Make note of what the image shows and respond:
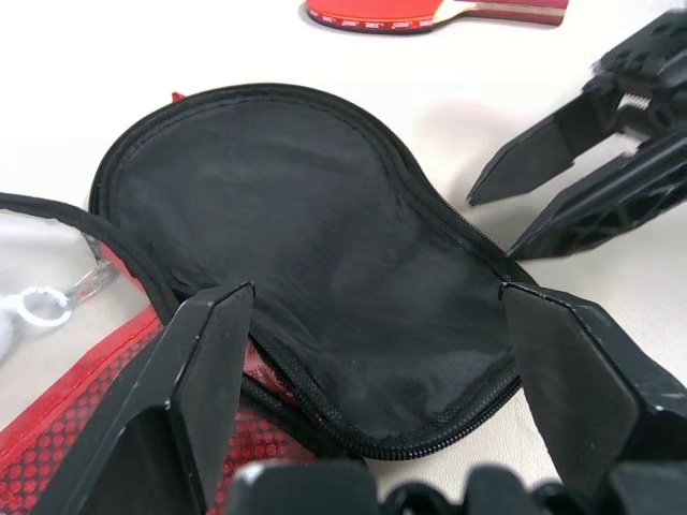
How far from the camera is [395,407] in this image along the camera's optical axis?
0.500 ft

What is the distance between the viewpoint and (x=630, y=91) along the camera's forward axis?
6.73 inches

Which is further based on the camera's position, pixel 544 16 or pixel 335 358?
pixel 544 16

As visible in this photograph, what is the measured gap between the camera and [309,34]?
36.0cm

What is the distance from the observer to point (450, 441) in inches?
5.61

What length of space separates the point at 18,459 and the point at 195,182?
136 millimetres

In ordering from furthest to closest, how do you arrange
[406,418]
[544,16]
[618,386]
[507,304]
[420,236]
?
[544,16] → [420,236] → [406,418] → [507,304] → [618,386]

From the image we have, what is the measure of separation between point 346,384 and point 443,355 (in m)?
0.04

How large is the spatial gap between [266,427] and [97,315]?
98mm

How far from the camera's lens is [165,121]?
0.23 metres

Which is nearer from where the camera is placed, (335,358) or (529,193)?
(335,358)

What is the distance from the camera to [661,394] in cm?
5.9

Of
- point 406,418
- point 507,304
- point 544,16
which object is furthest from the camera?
point 544,16

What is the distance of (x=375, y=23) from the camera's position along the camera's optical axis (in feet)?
1.15

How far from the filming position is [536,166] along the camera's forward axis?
0.20 meters

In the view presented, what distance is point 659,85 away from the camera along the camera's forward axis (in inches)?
5.98

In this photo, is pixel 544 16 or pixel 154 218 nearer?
pixel 154 218

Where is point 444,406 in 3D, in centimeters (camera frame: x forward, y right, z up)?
(15.2, 3.6, -5.3)

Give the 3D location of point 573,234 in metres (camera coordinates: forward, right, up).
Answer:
(0.145, 0.079, 0.008)

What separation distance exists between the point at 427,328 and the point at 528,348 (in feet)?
0.29

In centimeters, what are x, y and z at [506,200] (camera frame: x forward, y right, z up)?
(22.6, 8.7, 3.2)

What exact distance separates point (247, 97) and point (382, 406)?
19.2 cm
